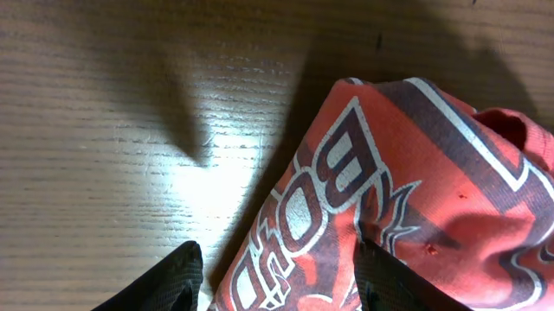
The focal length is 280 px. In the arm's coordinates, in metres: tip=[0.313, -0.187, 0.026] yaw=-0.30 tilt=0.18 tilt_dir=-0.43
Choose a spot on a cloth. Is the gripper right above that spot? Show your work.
Cloth: at (418, 174)
Going straight down, the gripper lands at: (271, 238)
Gap right in the picture ≈ 0.042 m
Gap up in the picture ≈ 0.032 m
Picture right, in the arm's axes = (cos(yaw), sin(yaw)) = (cos(-0.30), sin(-0.30)) = (0.955, -0.296)
Picture up, in the arm's axes = (-sin(yaw), cos(yaw)) = (0.296, 0.955)
Move = gap right * picture right + gap up * picture up = 0.042 * (0.955, -0.296) + 0.032 * (0.296, 0.955) = (0.050, 0.018) m
Goal = tip + move = (0.313, -0.187) + (0.050, 0.018) = (0.363, -0.169) m
Distance to move = sqrt(0.050^2 + 0.018^2) = 0.053 m
Lined up (within 0.02 m)? 0.053 >= 0.02, so no
